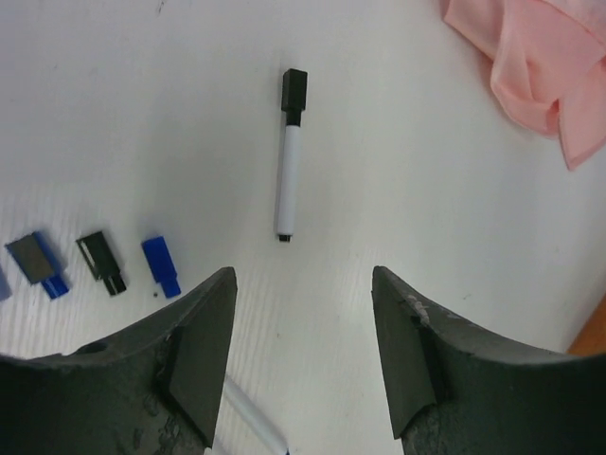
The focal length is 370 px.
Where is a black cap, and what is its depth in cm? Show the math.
Position in the image: (101, 263)
Opposite edges: (88, 235), (116, 294)
Size in pixels = sqrt((116 - 88)^2 + (294 - 235)^2) = 65 px
Physical size: about 3.3 cm
Distance = focal length * physical size / size in pixels = 370 * 3.3 / 65 = 18.8 cm
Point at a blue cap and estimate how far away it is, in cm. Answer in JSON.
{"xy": [161, 266], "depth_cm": 19.3}
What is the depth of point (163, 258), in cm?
19.3
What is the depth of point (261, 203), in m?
0.226
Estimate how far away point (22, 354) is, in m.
0.177
